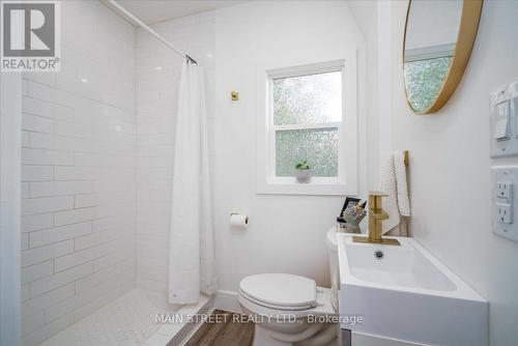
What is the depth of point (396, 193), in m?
1.039
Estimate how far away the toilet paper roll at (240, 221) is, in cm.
173.2
